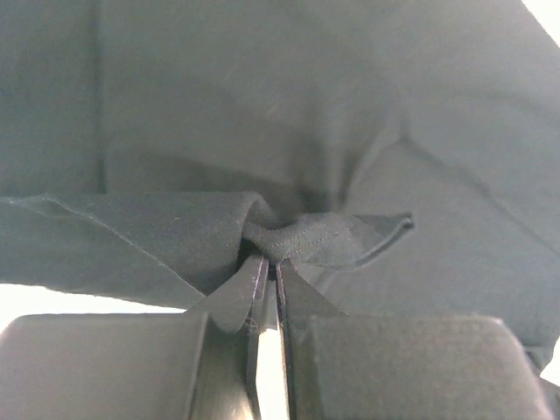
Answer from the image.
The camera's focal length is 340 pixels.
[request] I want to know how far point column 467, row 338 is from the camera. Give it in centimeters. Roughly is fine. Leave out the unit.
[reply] 3
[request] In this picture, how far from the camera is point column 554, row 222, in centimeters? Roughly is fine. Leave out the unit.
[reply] 36
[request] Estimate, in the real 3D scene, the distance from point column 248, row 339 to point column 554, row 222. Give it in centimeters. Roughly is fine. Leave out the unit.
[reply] 42
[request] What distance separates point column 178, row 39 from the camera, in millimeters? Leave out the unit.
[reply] 193
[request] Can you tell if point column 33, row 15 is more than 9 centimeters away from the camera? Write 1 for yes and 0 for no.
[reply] 1
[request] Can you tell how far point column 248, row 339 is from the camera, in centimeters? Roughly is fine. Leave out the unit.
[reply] 7
